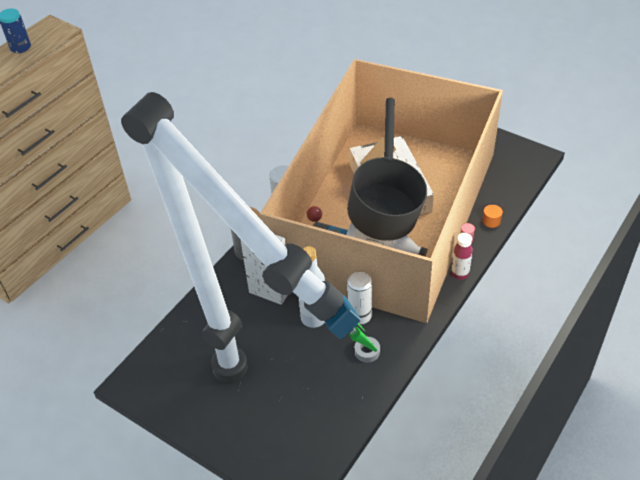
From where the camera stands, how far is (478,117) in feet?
7.339

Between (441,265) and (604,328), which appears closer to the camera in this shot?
(441,265)

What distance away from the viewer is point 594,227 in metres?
3.362

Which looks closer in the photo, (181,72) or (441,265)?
(441,265)

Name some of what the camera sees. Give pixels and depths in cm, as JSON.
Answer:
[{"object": "can", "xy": [360, 295], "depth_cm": 187.5}, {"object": "bottle", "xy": [462, 257], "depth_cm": 197.6}]

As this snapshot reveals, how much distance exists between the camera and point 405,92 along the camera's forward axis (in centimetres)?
227.1

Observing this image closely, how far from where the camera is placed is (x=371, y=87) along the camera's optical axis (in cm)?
230.3

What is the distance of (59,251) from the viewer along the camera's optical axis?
3.314 m

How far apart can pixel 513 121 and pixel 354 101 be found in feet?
5.399

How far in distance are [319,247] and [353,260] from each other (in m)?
0.082

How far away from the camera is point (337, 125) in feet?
7.402

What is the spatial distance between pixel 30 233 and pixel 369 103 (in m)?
1.480

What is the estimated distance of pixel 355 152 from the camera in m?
2.247

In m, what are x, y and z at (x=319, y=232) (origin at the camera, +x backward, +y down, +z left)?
(-1.867, -0.016, 0.001)

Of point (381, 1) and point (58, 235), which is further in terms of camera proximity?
point (381, 1)

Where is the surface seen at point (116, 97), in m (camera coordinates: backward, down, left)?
(-4.018, -0.670, 0.957)

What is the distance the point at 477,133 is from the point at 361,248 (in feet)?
2.027

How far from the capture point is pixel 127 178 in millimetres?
3650
